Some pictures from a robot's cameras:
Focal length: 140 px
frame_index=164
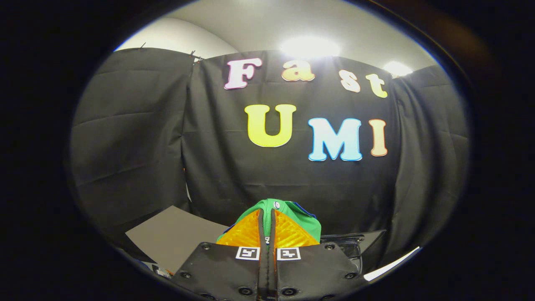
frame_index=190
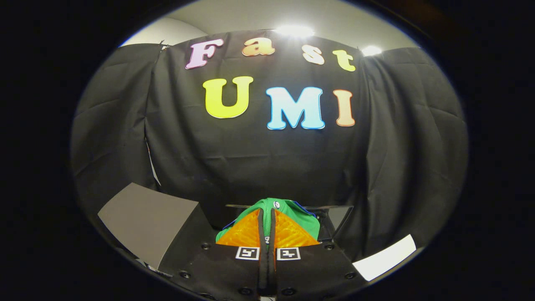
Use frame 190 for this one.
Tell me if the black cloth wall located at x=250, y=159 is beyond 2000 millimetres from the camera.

No.

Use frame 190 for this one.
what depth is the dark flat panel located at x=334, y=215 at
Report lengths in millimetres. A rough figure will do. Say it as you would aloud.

Three hundred thirty-five millimetres.

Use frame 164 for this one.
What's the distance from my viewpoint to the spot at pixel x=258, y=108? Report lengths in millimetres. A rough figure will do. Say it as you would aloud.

Eight hundred forty-four millimetres.

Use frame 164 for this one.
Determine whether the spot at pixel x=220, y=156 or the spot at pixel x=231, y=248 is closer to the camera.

The spot at pixel x=231, y=248.

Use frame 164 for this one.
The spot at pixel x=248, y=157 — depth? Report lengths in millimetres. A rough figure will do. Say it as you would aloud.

Eight hundred seventy-eight millimetres.

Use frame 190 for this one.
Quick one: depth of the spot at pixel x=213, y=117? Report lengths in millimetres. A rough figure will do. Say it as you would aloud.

Seven hundred eighty-one millimetres.

